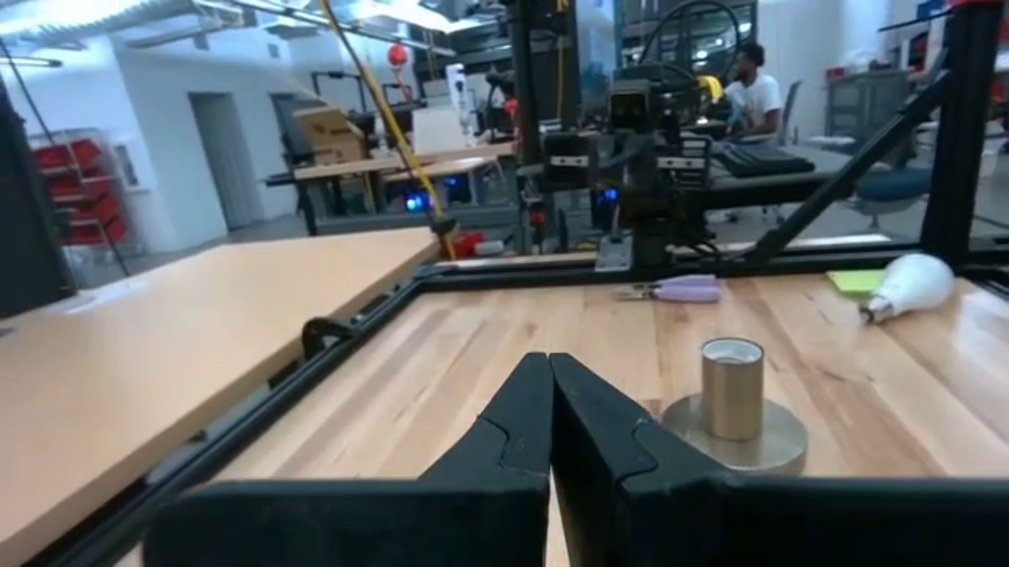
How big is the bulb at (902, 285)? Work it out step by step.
Actual span ~ 9.3 cm
Edges: (871, 294), (951, 273)
Span in the image = sqrt((951 - 871)**2 + (294 - 273)**2) = 83 px
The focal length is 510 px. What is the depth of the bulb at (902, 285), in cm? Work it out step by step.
Depth = focal length * actual span / span in the image = 510 * 9.3 / 83 = 57.1 cm
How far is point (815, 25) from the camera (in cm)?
425.2
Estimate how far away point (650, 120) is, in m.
0.58
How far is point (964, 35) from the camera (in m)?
0.56
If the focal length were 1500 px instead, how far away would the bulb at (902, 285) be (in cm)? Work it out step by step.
Depth = focal length * actual span / span in the image = 1500 * 9.3 / 83 = 168.1 cm
